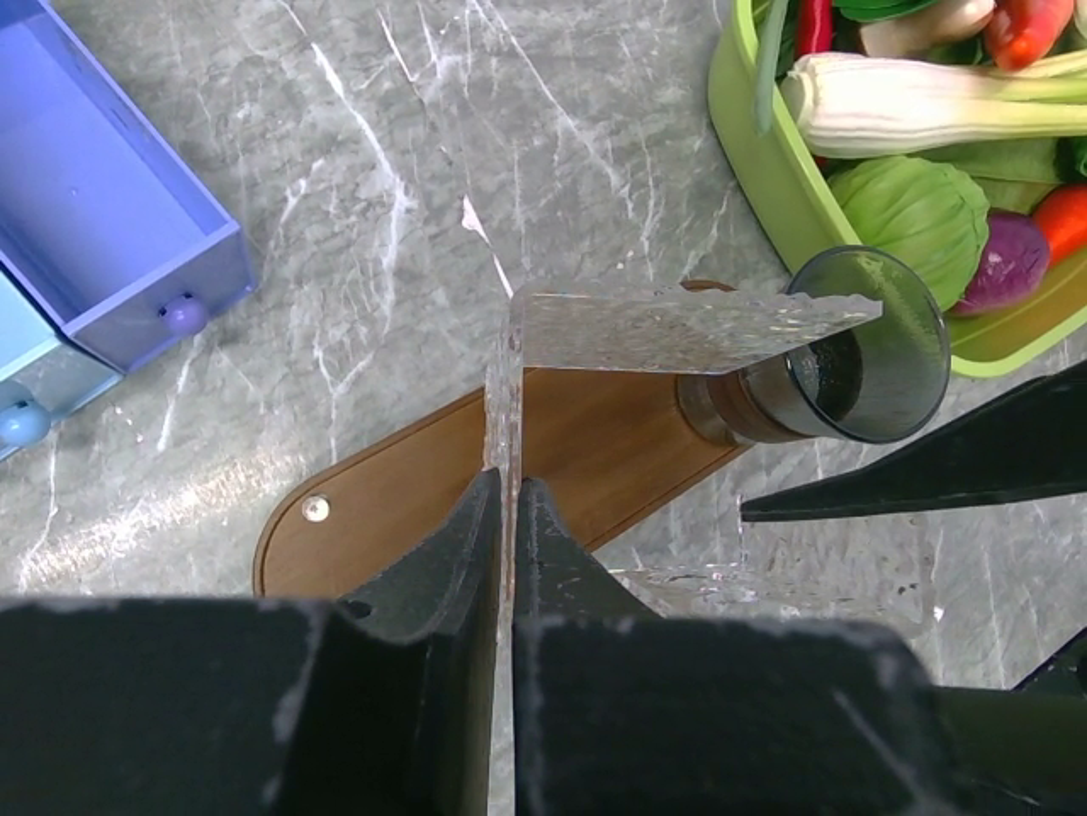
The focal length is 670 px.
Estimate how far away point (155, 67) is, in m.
0.332
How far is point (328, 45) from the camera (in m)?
0.359
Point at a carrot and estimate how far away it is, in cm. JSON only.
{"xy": [1058, 216], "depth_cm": 45.3}
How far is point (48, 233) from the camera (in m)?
0.305
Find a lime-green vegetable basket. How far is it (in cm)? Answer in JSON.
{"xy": [787, 191], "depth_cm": 36.9}
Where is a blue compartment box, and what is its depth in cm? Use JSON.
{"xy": [126, 254], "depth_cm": 31.5}
